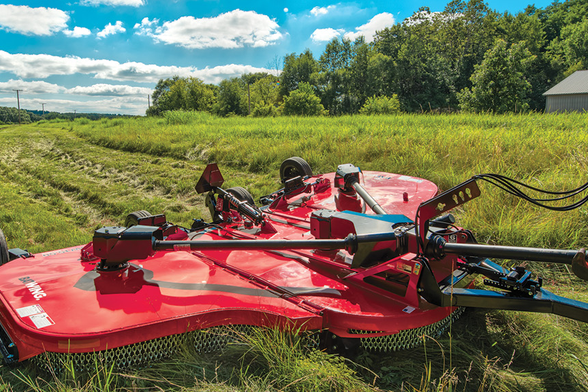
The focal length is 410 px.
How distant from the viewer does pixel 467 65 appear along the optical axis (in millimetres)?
49601

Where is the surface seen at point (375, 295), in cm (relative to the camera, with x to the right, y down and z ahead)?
(53, 64, 278)

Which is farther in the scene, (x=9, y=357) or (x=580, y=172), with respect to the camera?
(x=580, y=172)

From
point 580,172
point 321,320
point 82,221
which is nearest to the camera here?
point 321,320

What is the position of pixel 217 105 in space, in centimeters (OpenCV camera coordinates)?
(-1177, -1401, 6125)

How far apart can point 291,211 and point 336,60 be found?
198ft

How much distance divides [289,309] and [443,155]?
5.53 m

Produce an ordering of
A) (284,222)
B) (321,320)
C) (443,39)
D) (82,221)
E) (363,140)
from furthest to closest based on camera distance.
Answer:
(443,39) → (363,140) → (82,221) → (284,222) → (321,320)

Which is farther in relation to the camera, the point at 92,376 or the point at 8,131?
the point at 8,131

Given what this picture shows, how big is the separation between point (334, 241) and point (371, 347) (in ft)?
2.21

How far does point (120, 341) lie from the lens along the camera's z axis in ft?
7.70

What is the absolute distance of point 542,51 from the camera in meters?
63.7

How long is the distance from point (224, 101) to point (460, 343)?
198 ft

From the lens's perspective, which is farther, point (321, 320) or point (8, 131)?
point (8, 131)

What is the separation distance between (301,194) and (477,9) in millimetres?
55558

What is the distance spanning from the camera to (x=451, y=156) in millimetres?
7030

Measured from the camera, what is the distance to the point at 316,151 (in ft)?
31.7

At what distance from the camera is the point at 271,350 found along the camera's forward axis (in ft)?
7.98

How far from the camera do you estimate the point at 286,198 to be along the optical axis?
16.0ft

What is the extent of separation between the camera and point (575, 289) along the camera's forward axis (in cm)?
377

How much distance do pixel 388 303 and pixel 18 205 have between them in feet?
24.2

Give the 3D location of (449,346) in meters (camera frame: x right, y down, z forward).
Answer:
(1.00, 0.97, 2.80)

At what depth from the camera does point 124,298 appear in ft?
8.89
